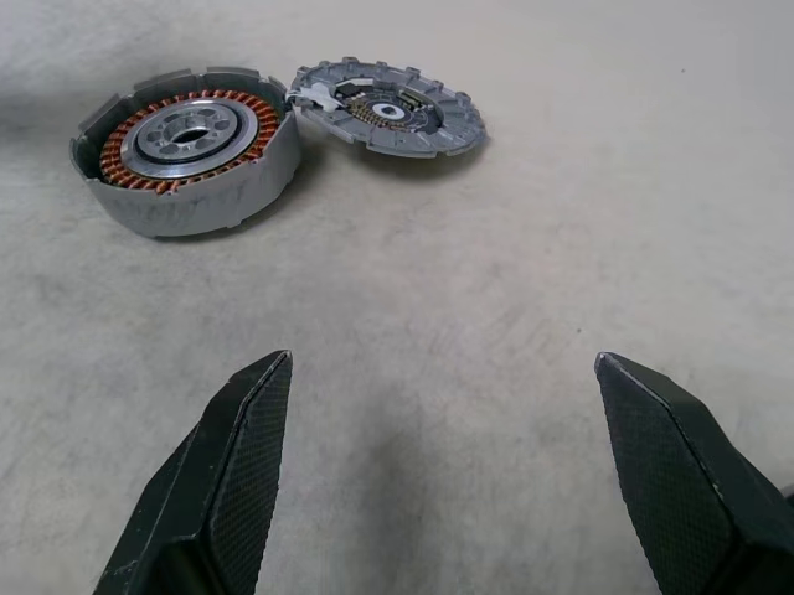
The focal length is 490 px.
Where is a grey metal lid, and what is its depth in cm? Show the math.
Position in the image: (403, 114)
Edge pixels: (290, 90), (484, 126)
Size in the image = √((484 - 290)² + (126 - 90)²) = 197 px
True size ≈ 8.8 cm
Depth = focal length × true size / size in the image = 490 × 8.8 / 197 = 21.9 cm
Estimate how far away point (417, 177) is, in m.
0.213
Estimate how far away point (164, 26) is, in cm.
32.0
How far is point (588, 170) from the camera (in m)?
0.213
